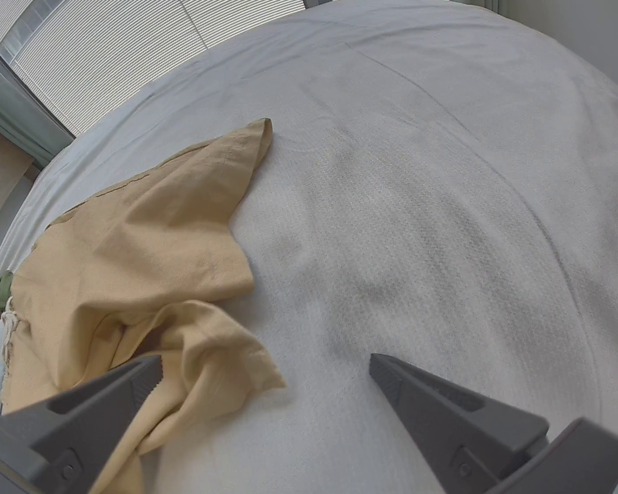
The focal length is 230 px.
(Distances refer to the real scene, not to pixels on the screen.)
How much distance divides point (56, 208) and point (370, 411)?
0.623 metres

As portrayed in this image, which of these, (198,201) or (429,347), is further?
(198,201)

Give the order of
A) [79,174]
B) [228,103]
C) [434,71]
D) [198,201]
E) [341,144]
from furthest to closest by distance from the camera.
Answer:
[79,174]
[228,103]
[434,71]
[341,144]
[198,201]

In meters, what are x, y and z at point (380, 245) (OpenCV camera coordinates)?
(0.039, -0.001, 0.122)

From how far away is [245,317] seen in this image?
121 mm

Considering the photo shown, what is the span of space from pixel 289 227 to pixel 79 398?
13.0 cm

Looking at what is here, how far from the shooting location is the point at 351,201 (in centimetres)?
14.1

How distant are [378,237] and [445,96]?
17.3 cm

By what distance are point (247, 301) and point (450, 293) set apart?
106 millimetres

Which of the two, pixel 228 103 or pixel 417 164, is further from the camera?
pixel 228 103

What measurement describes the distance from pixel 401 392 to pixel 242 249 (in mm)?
115

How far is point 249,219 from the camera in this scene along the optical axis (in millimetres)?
152

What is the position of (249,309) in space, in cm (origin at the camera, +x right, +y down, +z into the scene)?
(-3.3, 3.5, 12.2)

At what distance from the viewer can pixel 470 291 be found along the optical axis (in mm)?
100

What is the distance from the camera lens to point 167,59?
687mm

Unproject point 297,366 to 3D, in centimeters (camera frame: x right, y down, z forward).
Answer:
(-0.4, 5.8, 10.4)

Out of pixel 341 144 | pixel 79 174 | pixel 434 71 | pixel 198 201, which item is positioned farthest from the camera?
pixel 79 174

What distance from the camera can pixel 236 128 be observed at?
224mm

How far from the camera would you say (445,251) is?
11.3 centimetres

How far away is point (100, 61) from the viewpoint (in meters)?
0.543

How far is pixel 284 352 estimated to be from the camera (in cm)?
10.8

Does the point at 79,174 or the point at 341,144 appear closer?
the point at 341,144

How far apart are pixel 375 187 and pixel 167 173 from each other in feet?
0.650
